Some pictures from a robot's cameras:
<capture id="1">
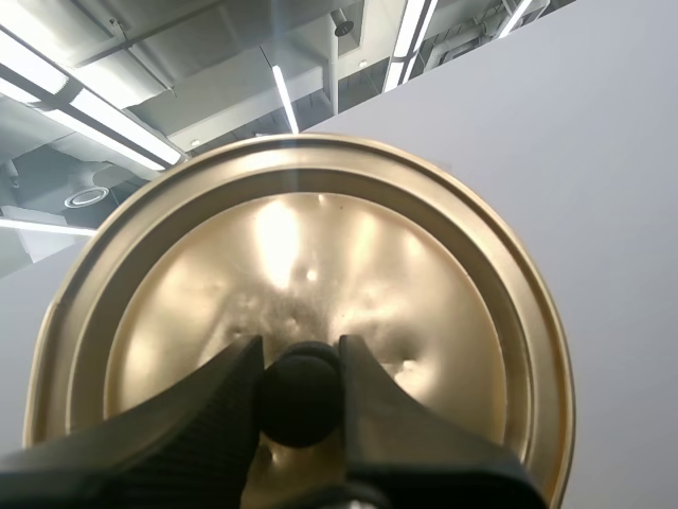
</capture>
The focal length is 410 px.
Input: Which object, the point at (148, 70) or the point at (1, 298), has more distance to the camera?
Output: The point at (148, 70).
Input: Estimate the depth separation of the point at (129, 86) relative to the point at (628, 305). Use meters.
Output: Approximately 1.73 m.
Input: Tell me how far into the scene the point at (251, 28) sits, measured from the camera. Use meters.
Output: Approximately 2.02 m.
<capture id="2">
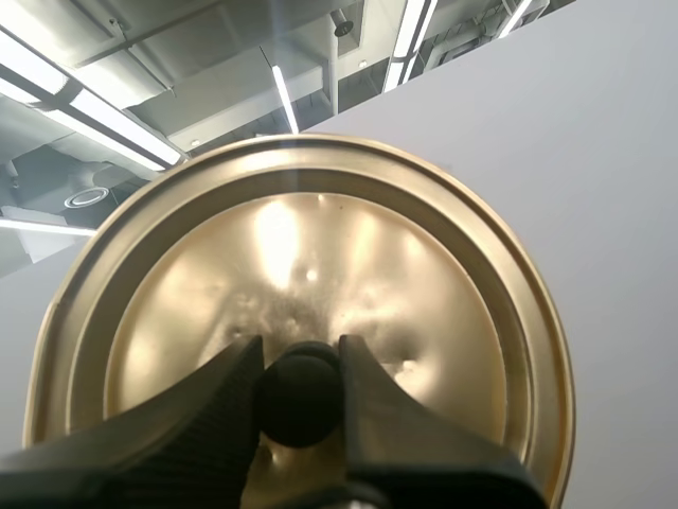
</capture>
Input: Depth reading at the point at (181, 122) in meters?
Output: Approximately 2.50 m.
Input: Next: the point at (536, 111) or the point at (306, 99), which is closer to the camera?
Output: The point at (536, 111).
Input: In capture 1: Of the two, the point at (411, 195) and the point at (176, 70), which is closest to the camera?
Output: The point at (411, 195).
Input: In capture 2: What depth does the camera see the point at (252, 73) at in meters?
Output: Approximately 2.33 m.
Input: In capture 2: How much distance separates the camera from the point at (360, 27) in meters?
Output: Approximately 2.32 m.
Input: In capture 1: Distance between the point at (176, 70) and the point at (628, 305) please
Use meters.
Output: Approximately 2.29 m.
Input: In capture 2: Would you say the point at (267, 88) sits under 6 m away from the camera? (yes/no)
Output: Yes.
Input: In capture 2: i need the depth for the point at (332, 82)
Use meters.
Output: Approximately 2.69 m.
